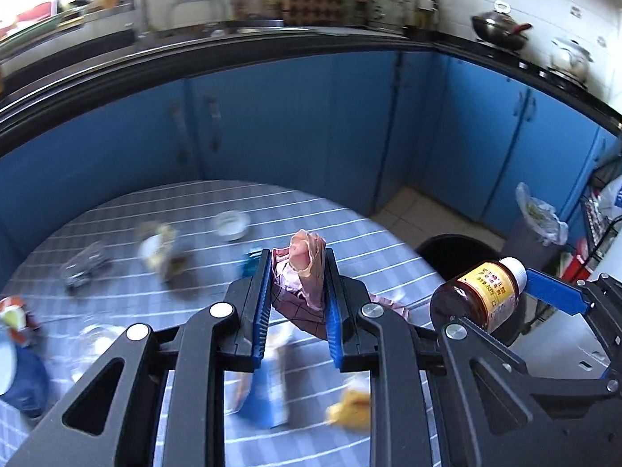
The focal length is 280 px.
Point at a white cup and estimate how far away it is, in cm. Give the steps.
Location: (231, 225)
Edge pixels: (213, 229), (251, 222)
Span in the image = √((251 − 213)² + (229 − 222)²) = 39 px
Actual span ≈ 4.5 cm
Depth = focal length × actual span / span in the image = 280 × 4.5 / 39 = 32.3 cm
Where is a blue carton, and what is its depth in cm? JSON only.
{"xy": [264, 394], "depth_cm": 16.6}
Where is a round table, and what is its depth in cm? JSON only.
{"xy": [365, 247], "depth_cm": 30.1}
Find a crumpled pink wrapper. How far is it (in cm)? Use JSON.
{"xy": [307, 265], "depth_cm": 10.1}
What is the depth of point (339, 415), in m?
0.15
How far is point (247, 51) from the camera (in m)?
0.43
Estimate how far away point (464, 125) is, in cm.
103.7
